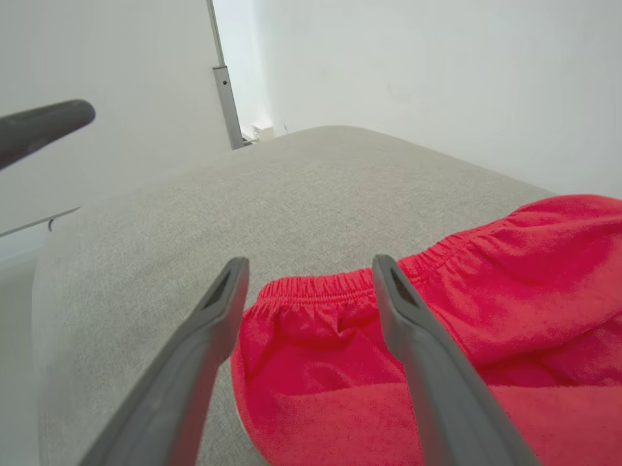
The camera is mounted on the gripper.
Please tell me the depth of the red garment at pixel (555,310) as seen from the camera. 15.3 centimetres.
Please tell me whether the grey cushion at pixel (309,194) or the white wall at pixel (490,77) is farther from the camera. That's the white wall.
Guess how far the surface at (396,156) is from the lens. It's 40.7 centimetres away.
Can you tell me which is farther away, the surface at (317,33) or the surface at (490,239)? The surface at (317,33) is deeper.
